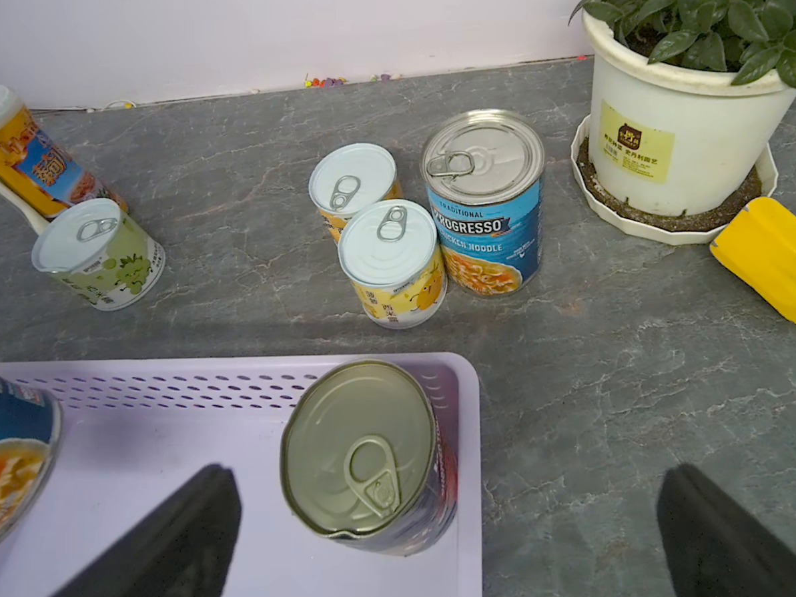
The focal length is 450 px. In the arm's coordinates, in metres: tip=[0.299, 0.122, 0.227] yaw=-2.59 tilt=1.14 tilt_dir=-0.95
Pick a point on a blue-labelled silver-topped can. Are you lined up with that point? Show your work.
Blue-labelled silver-topped can: at (482, 156)
Spot straight below the gripper: (498, 575)
Error right in the image: about 0.009 m, ignoring height (the point only appears left of the landing spot because of the viewpoint)
Error up in the image: about 0.213 m
Image right, in the arm's axes = (cos(yaw), sin(yaw)) = (cos(-2.59), sin(-2.59)) = (-0.852, -0.524)
Image up, in the arm's axes = (-sin(yaw), cos(yaw)) = (0.524, -0.852)
Move = error right * image right + error up * image up = 0.009 * (-0.852, -0.524) + 0.213 * (0.524, -0.852) = (0.104, -0.186) m
New position = tip + move = (0.299, 0.122) + (0.104, -0.186) = (0.403, -0.064) m
Distance to move = sqrt(0.104^2 + (-0.186)^2) = 0.213 m
Lined up (within 0.02 m)? 0.213 >= 0.02, so no
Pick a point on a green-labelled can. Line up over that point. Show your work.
Green-labelled can: at (95, 251)
Spot straight below the gripper: (498, 575)
Error right in the image: about -0.315 m
Error up in the image: about 0.201 m
Image right, in the arm's axes = (cos(yaw), sin(yaw)) = (cos(-2.59), sin(-2.59)) = (-0.852, -0.524)
Image up, in the arm's axes = (-sin(yaw), cos(yaw)) = (0.524, -0.852)
Move = error right * image right + error up * image up = -0.315 * (-0.852, -0.524) + 0.201 * (0.524, -0.852) = (0.374, -0.006) m
New position = tip + move = (0.299, 0.122) + (0.374, -0.006) = (0.673, 0.116) m
Distance to move = sqrt(0.374^2 + (-0.006)^2) = 0.374 m
Lined up before the move (within 0.02 m)? 0.374 >= 0.02, so no
